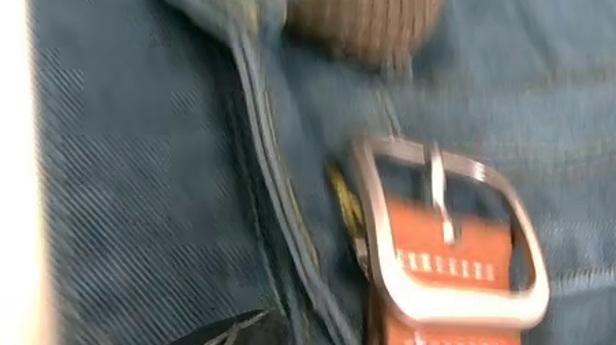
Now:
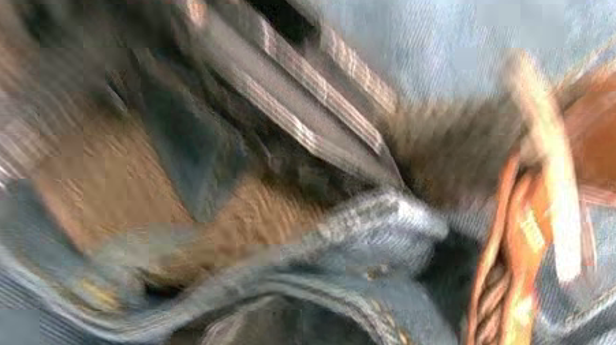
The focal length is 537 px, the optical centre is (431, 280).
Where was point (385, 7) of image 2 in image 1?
out of view
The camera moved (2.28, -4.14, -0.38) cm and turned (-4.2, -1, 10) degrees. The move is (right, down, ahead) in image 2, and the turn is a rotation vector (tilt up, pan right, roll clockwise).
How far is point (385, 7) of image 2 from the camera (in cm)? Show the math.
In image 1: out of view, so can't triangulate
Estimated depth ≈ 18.7 cm
